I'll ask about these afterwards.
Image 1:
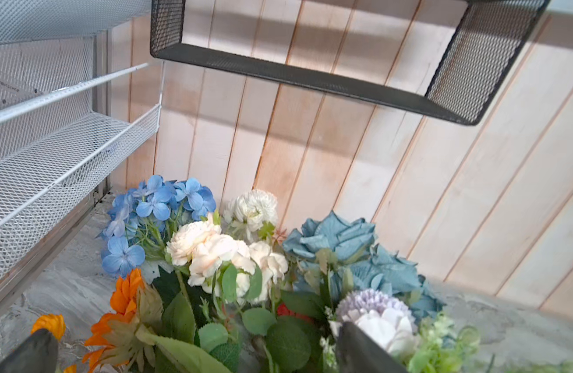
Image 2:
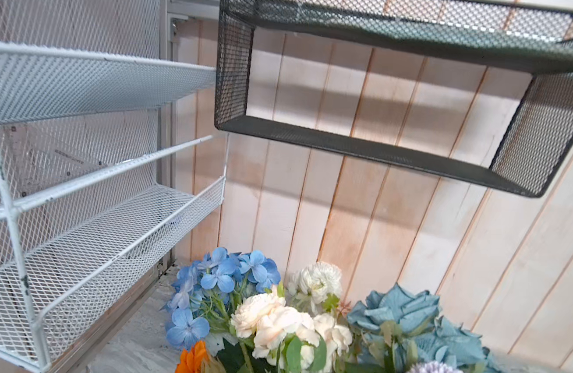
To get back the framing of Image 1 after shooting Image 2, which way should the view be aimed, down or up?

down

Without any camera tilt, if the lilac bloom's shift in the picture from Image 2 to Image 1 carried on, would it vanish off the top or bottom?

top

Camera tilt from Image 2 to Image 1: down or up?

down

